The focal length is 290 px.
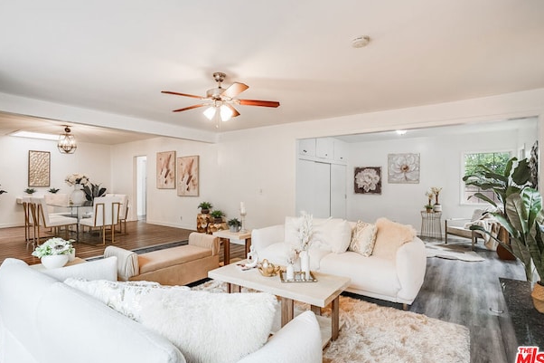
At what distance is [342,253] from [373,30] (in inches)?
92.7

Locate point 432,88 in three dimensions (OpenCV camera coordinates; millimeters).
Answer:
(1974, -1144, 3576)

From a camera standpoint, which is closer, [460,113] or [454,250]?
[460,113]

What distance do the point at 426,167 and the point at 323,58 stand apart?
5.49 m

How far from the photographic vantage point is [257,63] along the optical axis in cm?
286

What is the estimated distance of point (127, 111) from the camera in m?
4.77

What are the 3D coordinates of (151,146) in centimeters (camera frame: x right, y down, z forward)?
(-357, -104, 849)

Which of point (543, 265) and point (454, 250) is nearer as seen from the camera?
point (543, 265)

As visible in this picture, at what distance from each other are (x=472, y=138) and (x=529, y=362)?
6373mm

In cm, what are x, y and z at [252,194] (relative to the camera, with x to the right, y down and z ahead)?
(-42, 28, 624)

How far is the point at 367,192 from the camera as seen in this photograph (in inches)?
311

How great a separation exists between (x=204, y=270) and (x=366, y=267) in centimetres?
196

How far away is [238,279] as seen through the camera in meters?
2.51

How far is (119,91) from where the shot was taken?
12.2 feet

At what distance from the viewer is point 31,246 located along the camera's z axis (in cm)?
533

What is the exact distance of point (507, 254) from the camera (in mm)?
4835

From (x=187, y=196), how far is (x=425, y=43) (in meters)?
6.37

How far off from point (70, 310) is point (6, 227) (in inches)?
355

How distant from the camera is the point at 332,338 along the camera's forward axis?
7.45 ft

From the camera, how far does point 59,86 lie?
3.50m

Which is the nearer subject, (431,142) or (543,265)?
(543,265)

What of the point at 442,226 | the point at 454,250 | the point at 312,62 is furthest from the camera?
the point at 442,226

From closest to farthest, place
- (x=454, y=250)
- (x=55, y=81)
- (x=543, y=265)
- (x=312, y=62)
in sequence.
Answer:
(x=543, y=265)
(x=312, y=62)
(x=55, y=81)
(x=454, y=250)
